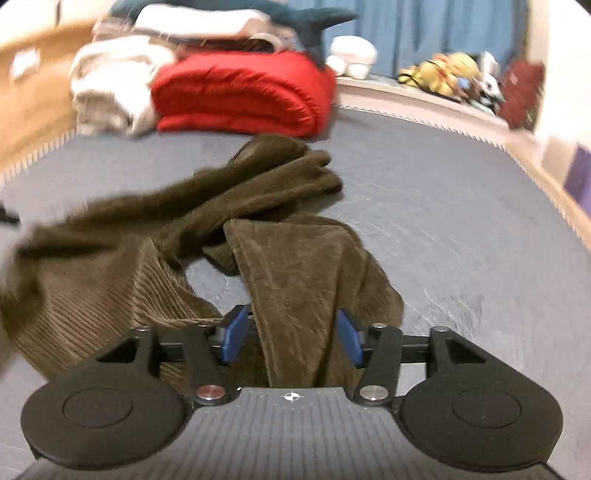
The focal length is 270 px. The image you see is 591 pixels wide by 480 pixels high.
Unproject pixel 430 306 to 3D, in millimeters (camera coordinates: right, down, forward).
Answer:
(180, 78, 325)

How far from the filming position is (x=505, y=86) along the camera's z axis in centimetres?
88.8

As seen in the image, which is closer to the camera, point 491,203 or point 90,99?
point 491,203

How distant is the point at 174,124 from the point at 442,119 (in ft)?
3.686

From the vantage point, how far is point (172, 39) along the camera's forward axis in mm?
709

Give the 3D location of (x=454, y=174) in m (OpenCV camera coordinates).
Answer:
(0.444, -0.199, 0.651)

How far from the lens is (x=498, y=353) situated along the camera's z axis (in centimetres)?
26.0

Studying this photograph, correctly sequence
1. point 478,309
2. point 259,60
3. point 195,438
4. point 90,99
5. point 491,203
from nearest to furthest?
point 195,438, point 478,309, point 491,203, point 259,60, point 90,99

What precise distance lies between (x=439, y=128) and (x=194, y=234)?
115.4 centimetres

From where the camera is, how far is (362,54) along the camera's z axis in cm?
100.7

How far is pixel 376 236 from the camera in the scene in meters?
0.434

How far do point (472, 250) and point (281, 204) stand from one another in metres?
0.339

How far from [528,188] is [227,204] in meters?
0.923

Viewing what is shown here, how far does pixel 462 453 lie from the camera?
0.033 metres

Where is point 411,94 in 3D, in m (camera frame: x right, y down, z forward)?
(0.519, -0.670, 1.002)

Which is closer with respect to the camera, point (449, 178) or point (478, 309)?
point (478, 309)

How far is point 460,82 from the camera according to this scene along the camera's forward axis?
99.3cm

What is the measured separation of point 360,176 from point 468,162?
467 mm

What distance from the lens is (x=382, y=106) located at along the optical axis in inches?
43.15

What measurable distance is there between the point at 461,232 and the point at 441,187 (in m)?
0.176

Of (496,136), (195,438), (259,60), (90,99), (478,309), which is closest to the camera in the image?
(195,438)

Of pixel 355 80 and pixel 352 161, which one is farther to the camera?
pixel 355 80

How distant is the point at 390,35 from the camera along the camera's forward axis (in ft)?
4.209
